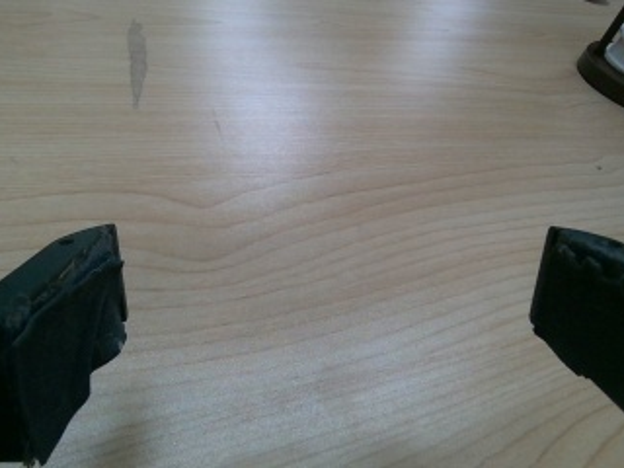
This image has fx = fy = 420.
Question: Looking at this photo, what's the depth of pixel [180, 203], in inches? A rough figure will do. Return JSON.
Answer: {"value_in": 6}

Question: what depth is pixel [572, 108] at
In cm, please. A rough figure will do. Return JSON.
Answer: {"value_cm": 28}

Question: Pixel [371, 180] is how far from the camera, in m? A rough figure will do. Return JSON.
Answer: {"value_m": 0.19}

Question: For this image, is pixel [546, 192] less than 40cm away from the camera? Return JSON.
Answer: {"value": true}

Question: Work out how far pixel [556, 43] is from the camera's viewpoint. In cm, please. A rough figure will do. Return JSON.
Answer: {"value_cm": 36}

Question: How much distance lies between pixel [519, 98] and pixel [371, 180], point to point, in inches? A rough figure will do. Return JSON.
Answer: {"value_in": 6}

